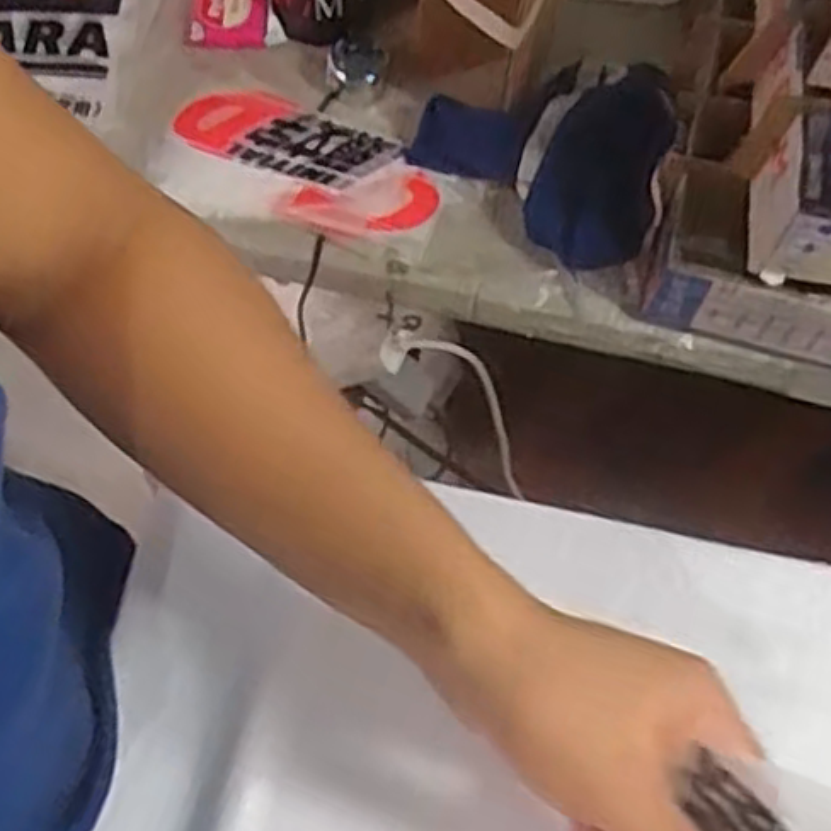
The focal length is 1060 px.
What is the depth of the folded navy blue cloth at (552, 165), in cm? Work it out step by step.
Edges: (405, 149), (671, 149)
Physical size ~ 18.6 cm
Size in the image = 671 - 405 = 266 px
Depth = focal length * physical size / size in the image = 1060 * 18.6 / 266 = 74.1 cm
